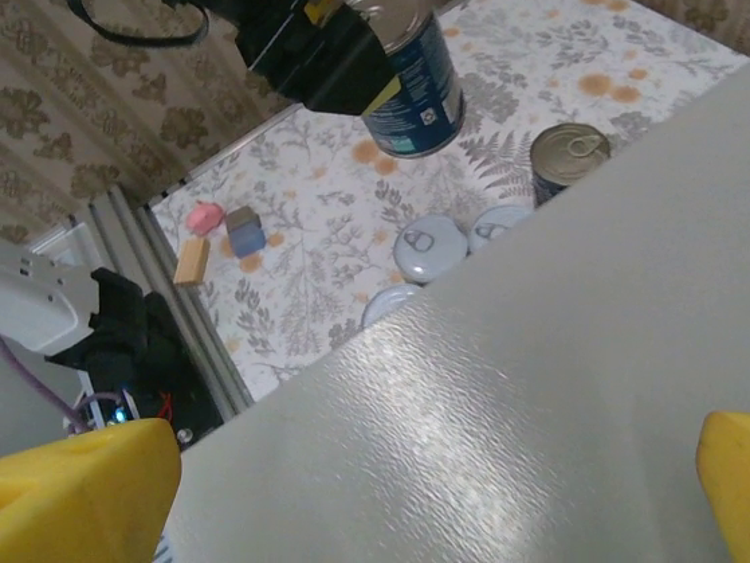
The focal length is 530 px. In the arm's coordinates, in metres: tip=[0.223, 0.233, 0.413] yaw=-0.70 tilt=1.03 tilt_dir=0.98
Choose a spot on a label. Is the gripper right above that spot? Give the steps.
Label: at (417, 120)
Going straight down, the gripper lands at: (472, 483)
Gap right in the image ~ -0.040 m
Gap up in the image ~ 0.266 m
Image right, in the arm's axes = (cos(yaw), sin(yaw)) = (cos(-0.70), sin(-0.70)) = (0.765, -0.644)
Image up, in the arm's axes = (-sin(yaw), cos(yaw)) = (0.644, 0.765)
Move = gap right * image right + gap up * image up = -0.040 * (0.765, -0.644) + 0.266 * (0.644, 0.765) = (0.141, 0.229) m
Goal = tip + move = (0.223, 0.233) + (0.141, 0.229) = (0.364, 0.462) m
Distance to move = sqrt(0.141**2 + 0.229**2) = 0.269 m
Lined up (within 0.02 m)? 0.269 >= 0.02, so no
